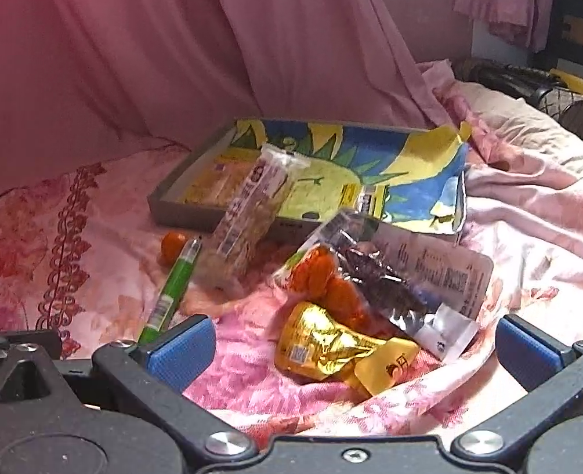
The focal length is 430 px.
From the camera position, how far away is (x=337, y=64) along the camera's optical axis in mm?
749

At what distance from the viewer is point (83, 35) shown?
605mm

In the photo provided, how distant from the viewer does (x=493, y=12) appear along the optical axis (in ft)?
2.598

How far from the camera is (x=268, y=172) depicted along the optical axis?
41.8 centimetres

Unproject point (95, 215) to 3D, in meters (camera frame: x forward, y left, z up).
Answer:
(0.506, 0.247, 0.024)

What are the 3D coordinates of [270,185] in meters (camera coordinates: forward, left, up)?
(0.411, 0.020, 0.048)

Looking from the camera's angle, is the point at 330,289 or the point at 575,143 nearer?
the point at 330,289

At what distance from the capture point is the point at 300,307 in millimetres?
352

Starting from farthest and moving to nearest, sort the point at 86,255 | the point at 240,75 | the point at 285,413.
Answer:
the point at 240,75 > the point at 86,255 > the point at 285,413

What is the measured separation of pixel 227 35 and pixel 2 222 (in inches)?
19.15

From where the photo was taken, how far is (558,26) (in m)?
0.818

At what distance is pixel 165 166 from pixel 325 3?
1.328ft

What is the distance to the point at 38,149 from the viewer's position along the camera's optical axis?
0.627 meters

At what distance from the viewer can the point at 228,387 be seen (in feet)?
1.013

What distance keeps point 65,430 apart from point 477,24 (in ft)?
3.488

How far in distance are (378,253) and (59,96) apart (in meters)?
0.632

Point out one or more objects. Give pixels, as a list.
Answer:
- tray [183, 200]
